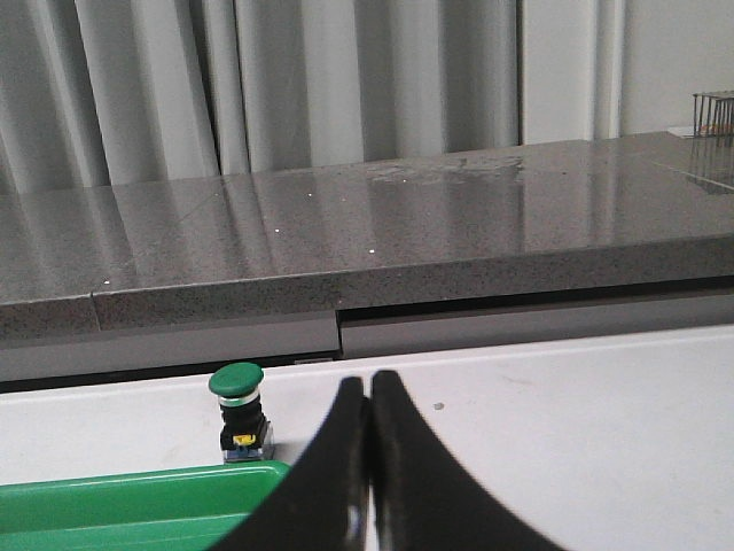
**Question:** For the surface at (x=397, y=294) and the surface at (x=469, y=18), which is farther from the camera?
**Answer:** surface at (x=469, y=18)

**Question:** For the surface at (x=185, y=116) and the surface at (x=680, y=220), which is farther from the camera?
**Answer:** surface at (x=185, y=116)

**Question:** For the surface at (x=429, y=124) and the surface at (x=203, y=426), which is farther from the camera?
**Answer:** surface at (x=429, y=124)

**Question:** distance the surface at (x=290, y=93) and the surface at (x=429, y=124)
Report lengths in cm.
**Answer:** 27.9

